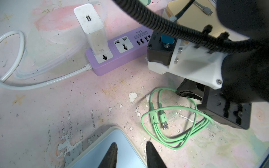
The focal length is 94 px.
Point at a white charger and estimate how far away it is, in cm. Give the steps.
Position in the image: (93, 29)
Edges: (85, 35), (104, 26)
Size in pixels = √((104 − 85)² + (35 − 26)²) = 21 px
Real size ≈ 3.2 cm
Distance from the camera = focal length × real size / size in pixels = 94 × 3.2 / 21 = 14.3 cm
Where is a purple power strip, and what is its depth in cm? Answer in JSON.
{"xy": [116, 58], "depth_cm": 19.4}
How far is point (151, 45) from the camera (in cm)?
11.6
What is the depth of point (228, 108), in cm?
10.6
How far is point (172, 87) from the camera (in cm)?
21.9
